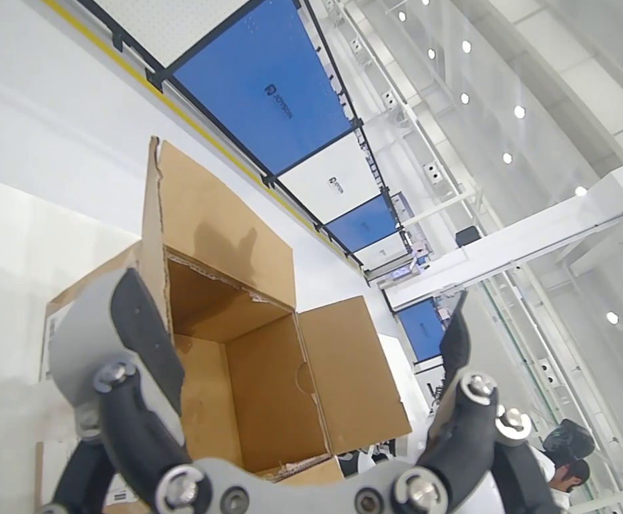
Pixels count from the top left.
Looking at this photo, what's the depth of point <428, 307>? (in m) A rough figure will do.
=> I'd estimate 6.52 metres.
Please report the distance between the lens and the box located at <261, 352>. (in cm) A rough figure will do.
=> It's about 54 centimetres away.
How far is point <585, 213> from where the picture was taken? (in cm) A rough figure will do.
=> Estimated at 493 centimetres.
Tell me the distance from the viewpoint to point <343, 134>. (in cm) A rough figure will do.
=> About 317 centimetres.
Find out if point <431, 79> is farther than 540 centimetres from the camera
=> Yes
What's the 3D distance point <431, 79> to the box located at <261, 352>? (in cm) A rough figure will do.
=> I'd say 849 centimetres.
